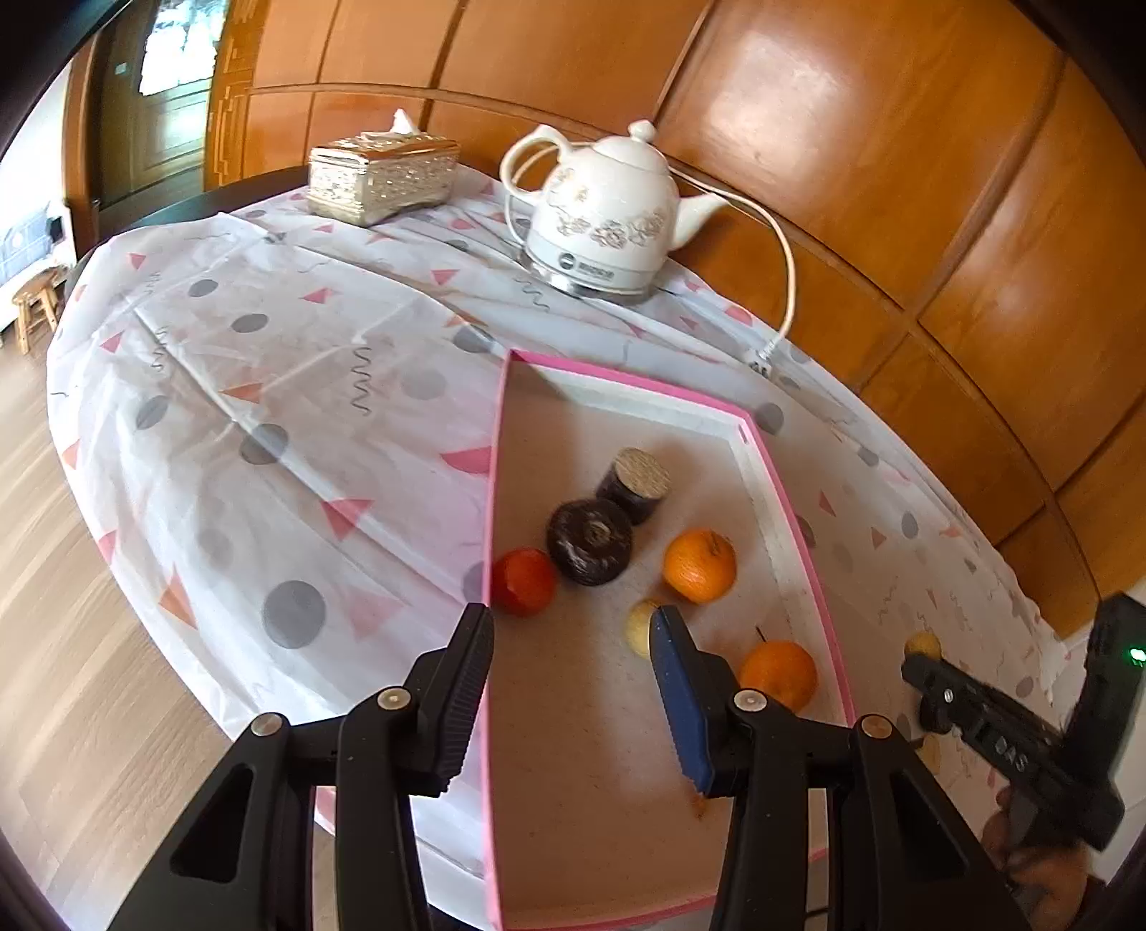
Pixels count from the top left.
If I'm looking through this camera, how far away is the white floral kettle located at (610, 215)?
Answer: 34.3 cm
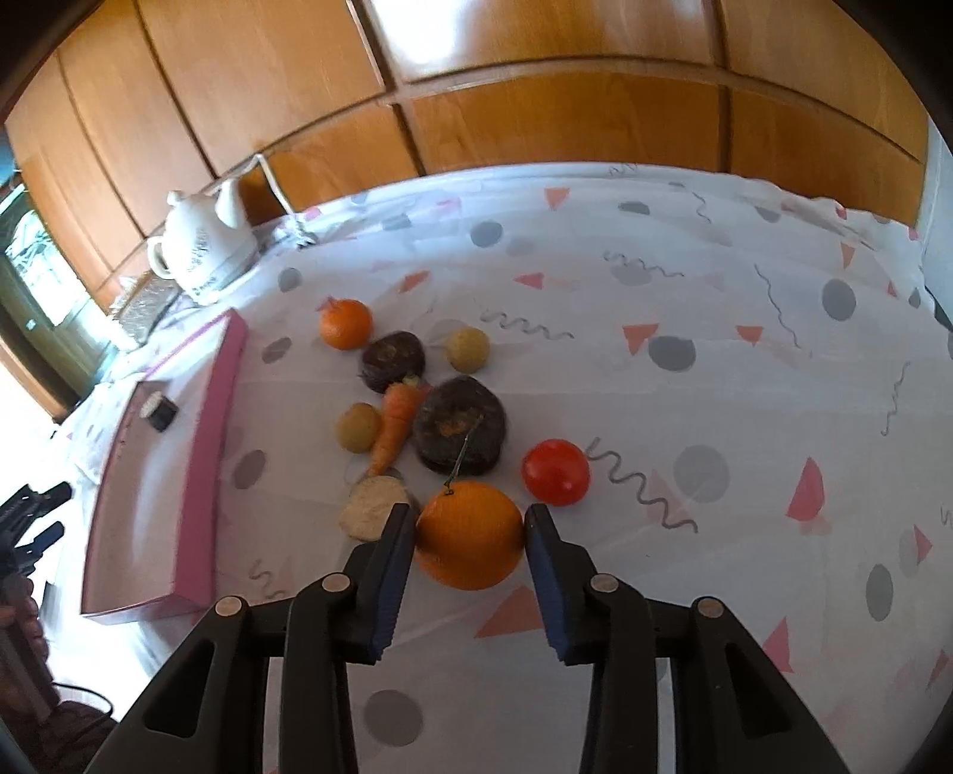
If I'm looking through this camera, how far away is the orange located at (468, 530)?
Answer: 10.9 cm
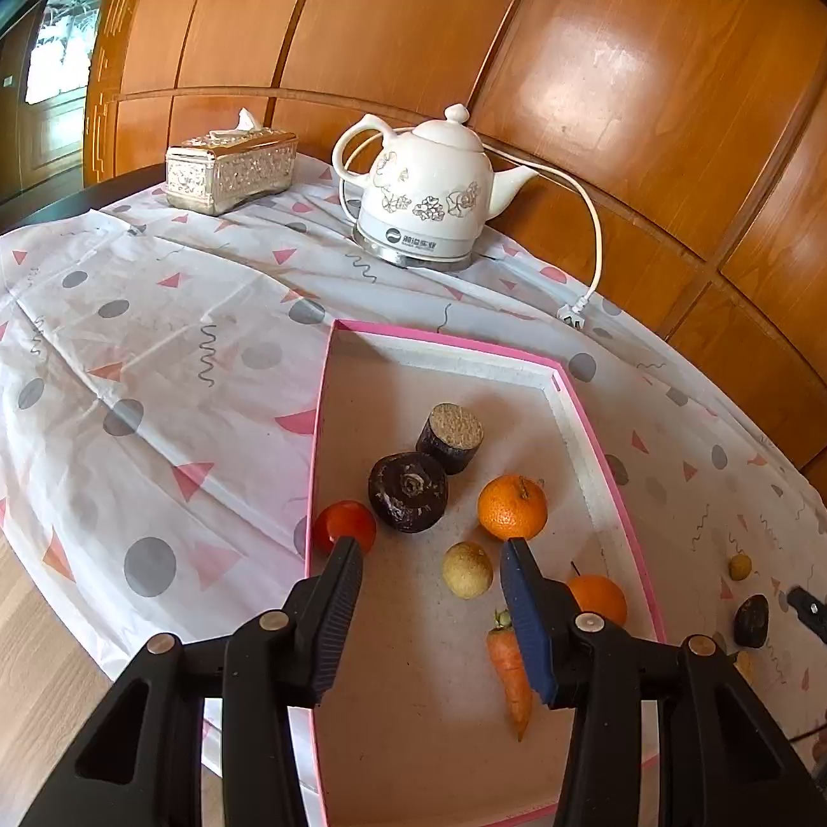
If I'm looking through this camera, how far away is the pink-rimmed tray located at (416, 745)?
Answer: 13.6 cm
